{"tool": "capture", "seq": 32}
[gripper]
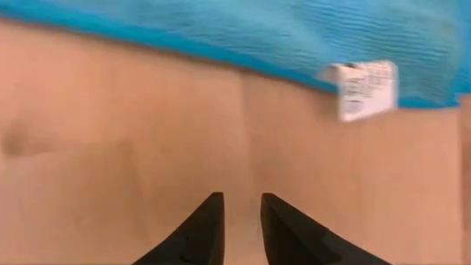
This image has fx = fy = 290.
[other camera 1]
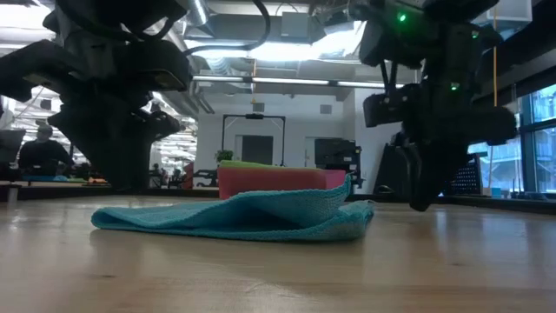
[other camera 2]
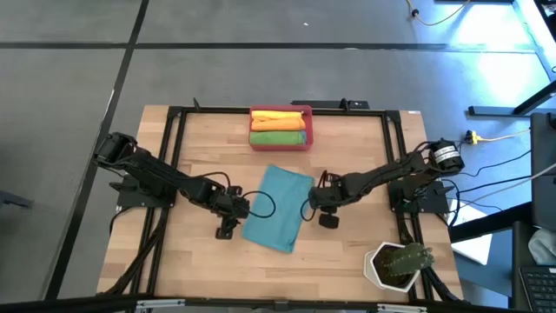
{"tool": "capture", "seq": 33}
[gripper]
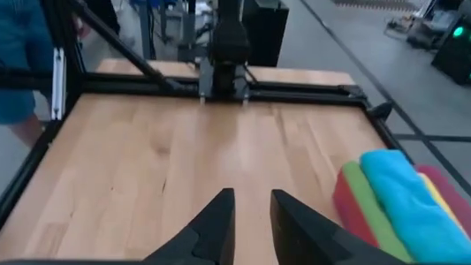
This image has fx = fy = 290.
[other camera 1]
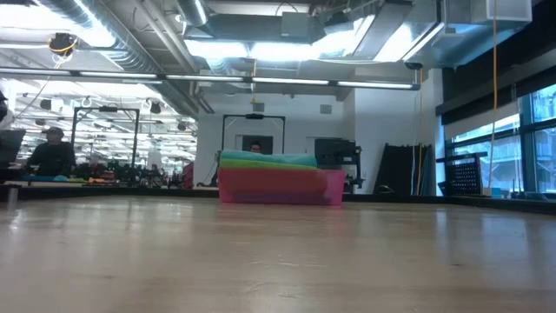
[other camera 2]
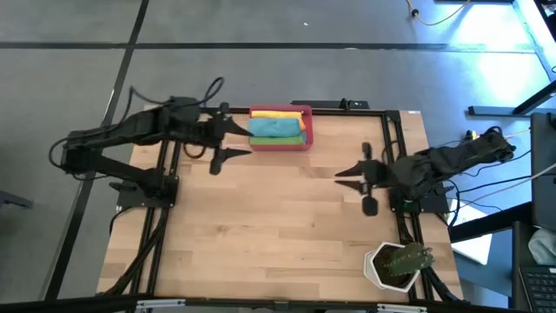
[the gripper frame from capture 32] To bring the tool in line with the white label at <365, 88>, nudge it right.
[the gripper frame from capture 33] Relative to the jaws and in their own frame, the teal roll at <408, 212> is 24cm right, 15cm down and 24cm forward.
